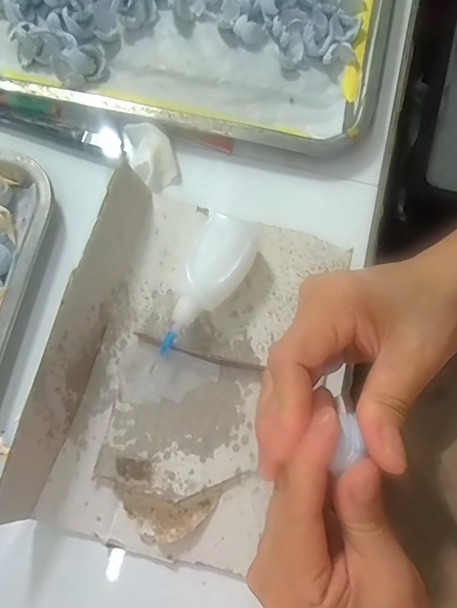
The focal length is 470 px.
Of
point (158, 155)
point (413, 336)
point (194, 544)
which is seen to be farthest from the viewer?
point (158, 155)

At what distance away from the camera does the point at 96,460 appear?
12.03 inches

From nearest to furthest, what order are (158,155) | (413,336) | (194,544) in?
(413,336) < (194,544) < (158,155)

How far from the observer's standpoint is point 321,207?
14.65 inches

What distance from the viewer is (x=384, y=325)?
211mm

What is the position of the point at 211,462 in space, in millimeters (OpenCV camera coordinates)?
(-11, 103, 307)

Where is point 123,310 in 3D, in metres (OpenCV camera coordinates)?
(-0.074, 0.005, 0.335)

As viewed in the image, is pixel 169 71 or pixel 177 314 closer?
pixel 177 314

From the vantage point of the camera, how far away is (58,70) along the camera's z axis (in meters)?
0.38

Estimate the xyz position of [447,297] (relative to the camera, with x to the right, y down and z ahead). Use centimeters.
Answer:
(10.1, -0.3, 22.0)

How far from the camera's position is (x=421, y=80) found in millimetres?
675

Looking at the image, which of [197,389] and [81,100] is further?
[81,100]

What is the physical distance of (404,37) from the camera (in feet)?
1.33

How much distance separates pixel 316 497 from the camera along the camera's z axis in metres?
0.19

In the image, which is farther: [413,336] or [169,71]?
[169,71]

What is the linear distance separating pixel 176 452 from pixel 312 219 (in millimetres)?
204

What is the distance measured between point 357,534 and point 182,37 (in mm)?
383

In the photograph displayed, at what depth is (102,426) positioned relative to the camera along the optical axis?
31.4cm

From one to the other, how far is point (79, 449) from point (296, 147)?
263mm

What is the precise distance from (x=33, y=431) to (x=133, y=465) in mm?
66

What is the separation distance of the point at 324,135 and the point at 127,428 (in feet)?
0.86

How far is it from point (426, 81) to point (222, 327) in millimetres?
554

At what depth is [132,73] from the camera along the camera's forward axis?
38.9 centimetres
